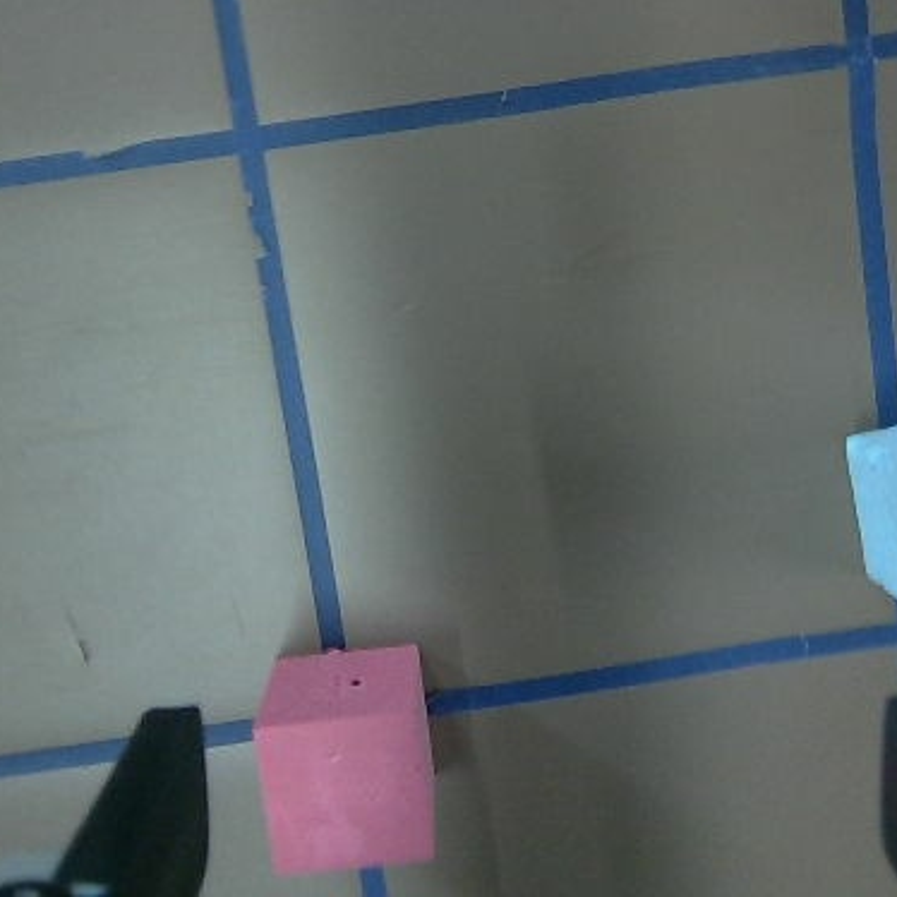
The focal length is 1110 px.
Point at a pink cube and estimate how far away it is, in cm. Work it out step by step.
Pixel: (344, 754)
Opposite edges: (260, 770), (429, 751)
Size in pixels = sqrt((429 - 260)^2 + (770 - 751)^2) = 170 px
Real size: about 6.5 cm
Depth = focal length * real size / size in pixels = 1110 * 6.5 / 170 = 42.4 cm
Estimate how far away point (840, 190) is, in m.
0.459
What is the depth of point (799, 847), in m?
0.495
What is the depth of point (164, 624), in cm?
47.6
